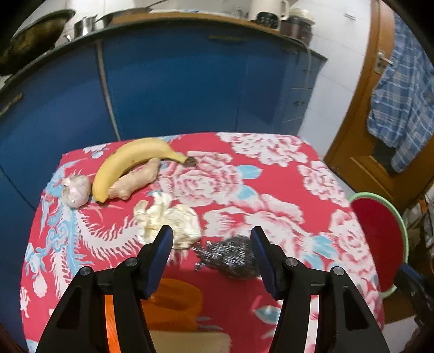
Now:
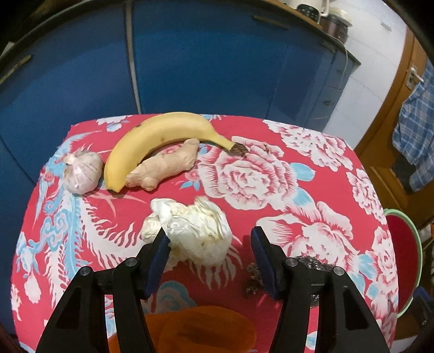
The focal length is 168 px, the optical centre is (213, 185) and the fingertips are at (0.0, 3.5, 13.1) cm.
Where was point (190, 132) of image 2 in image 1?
[153, 153]
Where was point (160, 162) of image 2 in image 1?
[131, 178]
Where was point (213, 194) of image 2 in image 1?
[171, 198]
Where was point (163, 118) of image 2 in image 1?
[133, 144]
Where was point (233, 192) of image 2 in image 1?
[186, 194]
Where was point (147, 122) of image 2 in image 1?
[122, 148]
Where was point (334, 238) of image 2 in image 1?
[280, 223]
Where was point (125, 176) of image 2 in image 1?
[107, 191]
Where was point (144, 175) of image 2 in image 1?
[120, 189]
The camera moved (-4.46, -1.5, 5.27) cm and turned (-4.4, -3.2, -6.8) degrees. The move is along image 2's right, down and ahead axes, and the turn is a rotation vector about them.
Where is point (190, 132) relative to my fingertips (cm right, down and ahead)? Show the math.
Same point in image 1: (153, 153)
Lens distortion: too large to triangulate
Depth by eye: about 18.9 cm
Right of the camera: about -2.7 cm
Down from the camera: about -6.3 cm
Offset = (right, down, depth) - fingertips = (-2.7, -6.3, 18.9) - (0.0, 3.5, 13.1) = (-2.7, -9.8, 5.8) cm
If I closed now, would that point be between the fingertips? no
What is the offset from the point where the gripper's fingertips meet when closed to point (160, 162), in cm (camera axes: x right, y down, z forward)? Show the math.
Same point in image 1: (131, 178)
Lens distortion: too large to triangulate
Depth by eye: about 15.7 cm
Right of the camera: about -5.1 cm
Down from the camera: about -2.3 cm
Offset = (right, down, depth) - fingertips = (-5.1, -2.3, 15.7) - (0.0, 3.5, 13.1) = (-5.1, -5.8, 2.6) cm
If I closed now, would that point be between the fingertips? no
